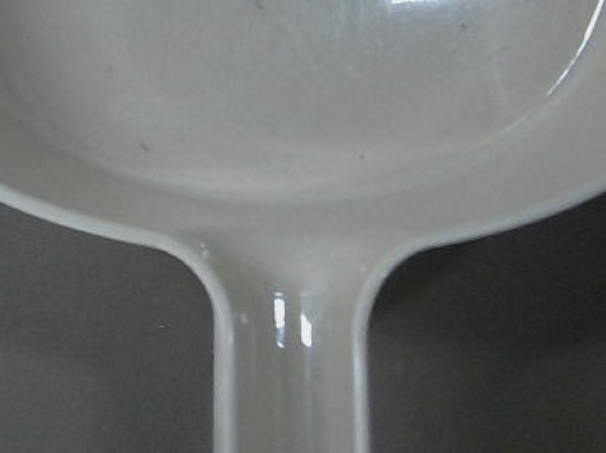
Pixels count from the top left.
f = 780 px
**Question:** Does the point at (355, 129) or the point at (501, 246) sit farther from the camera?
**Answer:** I'd go with the point at (501, 246).

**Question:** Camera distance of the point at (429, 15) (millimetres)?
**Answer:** Maybe 212 millimetres.

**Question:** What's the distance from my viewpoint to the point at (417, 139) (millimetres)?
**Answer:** It's roughly 210 millimetres from the lens.

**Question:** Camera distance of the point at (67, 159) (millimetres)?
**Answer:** Its depth is about 199 millimetres.

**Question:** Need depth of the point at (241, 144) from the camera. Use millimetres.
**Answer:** About 207 millimetres from the camera.

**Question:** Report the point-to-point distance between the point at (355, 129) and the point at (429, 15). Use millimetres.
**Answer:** About 37 millimetres apart.

